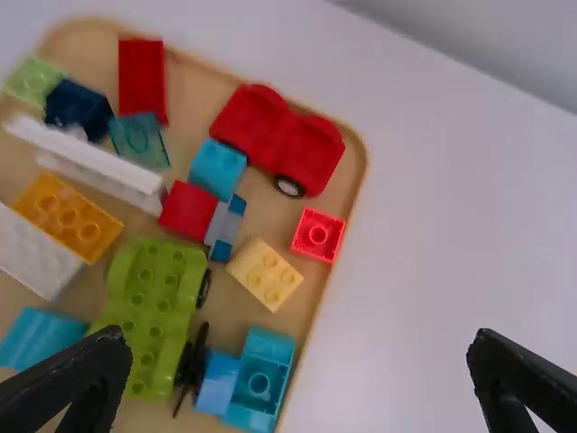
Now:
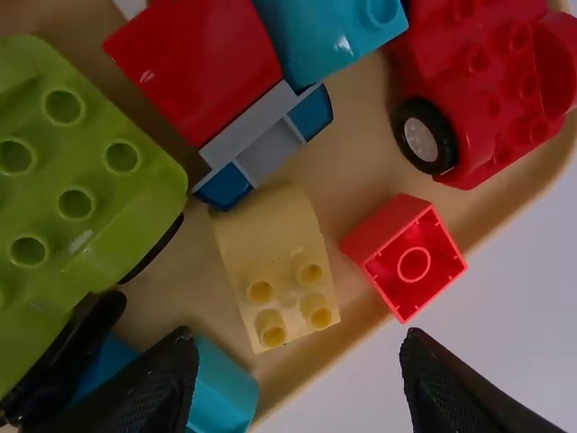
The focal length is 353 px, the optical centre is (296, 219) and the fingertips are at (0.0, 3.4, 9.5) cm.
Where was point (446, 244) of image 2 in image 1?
[325, 218]
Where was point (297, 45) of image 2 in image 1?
[215, 187]
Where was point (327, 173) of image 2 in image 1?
[261, 224]
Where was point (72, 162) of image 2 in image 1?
[163, 266]
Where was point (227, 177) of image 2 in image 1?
[219, 246]
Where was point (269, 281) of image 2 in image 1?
[258, 275]
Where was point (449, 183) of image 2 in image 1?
[310, 197]
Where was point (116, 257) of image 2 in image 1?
[191, 291]
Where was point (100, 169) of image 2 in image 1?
[173, 263]
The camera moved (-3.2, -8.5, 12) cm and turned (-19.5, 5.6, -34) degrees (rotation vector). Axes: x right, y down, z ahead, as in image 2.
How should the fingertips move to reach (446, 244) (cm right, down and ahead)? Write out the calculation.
In image 1: (325, 218)
Lens distortion: small
With the camera's turn undone = (325, 218) rotated by (19.5, -5.6, 34) degrees = (324, 108)
Disparity in y = 108 - 244 = -136 px
Pixels from centre = 108 - 219 = -111 px
Depth = (focal length · move down - pixels from centre · move ahead) / disparity = (353 · (-8.5) - (-111) · 12) / (-136) = (-3000.5 - (-1332)) / (-136) = -1668.5 / (-136) = 12.3 cm
Right of the camera = (x - centre x) · depth / focal length = (446 - 296) · 12.3 / 353 = 5.2 cm
Down from the camera = (y - centre y) · depth / focal length = (244 - 219) · 12.3 / 353 = 0.9 cm
Offset = (right, down, depth) - fingertips = (5.2, 0.9, 12.3) - (0.0, 3.4, 9.5) = (5.2, -2.5, 2.8) cm
Would the fingertips close on that exact spot? no
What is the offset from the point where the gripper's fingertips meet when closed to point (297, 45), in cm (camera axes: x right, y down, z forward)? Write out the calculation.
In image 1: (215, 187)
Lens distortion: small
With the camera's turn undone = (215, 187) rotated by (19.5, -5.6, 34) degrees = (243, 3)
Disparity in x = 243 - 297 = -54 px
Pixels from centre = 243 - 296 = -53 px
Depth = (focal length · move right - pixels from centre · move ahead) / disparity = (353 · (-3.2) - (-53) · 12) / (-54) = (-1129.6 - (-636)) / (-54) = -493.6 / (-54) = 9.1 cm
Right of the camera = (x - centre x) · depth / focal length = (297 - 296) · 9.1 / 353 = 0.0 cm
Down from the camera = (y - centre y) · depth / focal length = (45 - 219) · 9.1 / 353 = -4.5 cm
Offset = (right, down, depth) - fingertips = (0.0, -4.5, 9.1) - (0.0, 3.4, 9.5) = (0.0, -7.9, -0.4) cm
Would the fingertips close on that exact spot? no
